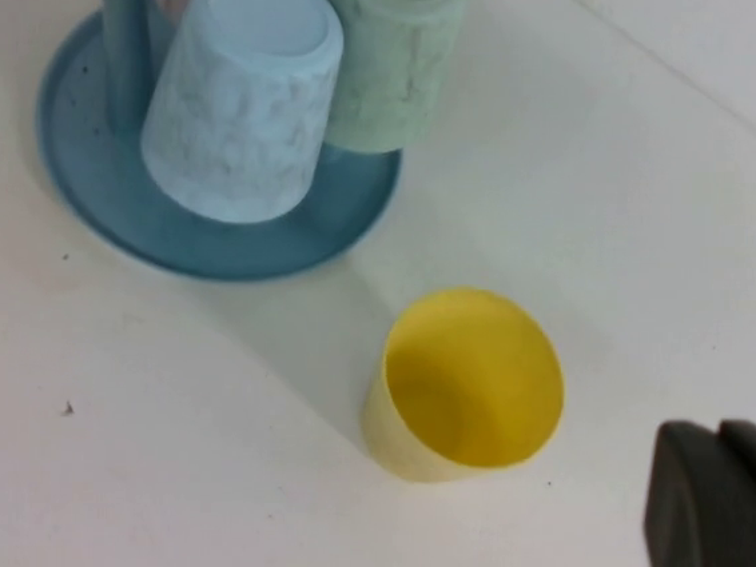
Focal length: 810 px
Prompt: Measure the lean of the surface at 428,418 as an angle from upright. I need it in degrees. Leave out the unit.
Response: 86

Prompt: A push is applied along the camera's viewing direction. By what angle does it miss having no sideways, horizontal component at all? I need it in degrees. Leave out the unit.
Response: 29

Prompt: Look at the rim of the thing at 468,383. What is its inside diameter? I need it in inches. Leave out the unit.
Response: 2.8

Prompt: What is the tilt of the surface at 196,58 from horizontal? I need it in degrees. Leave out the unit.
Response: 76

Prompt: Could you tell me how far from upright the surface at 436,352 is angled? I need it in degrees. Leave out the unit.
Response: 8

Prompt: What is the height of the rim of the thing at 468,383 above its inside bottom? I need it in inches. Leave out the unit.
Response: 3.3

